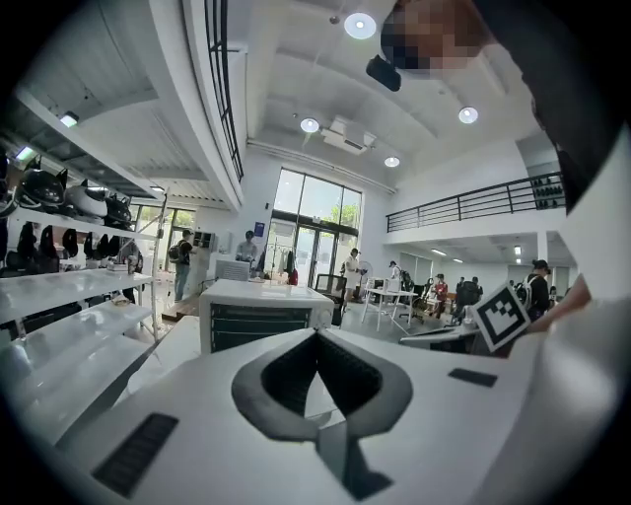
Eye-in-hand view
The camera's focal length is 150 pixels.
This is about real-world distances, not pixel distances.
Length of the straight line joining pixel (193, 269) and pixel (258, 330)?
Around 4.60 m.
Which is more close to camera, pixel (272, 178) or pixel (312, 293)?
Pixel (312, 293) is closer.
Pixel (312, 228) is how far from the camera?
The camera is 5.44 m from pixel (312, 228).
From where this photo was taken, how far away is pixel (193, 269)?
Pixel (193, 269) sits about 3.63 m away.
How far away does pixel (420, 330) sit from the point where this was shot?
About 2.70 m.
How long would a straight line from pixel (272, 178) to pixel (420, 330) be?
Straight line: 6.22 m.
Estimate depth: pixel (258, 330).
0.45 m from the camera.
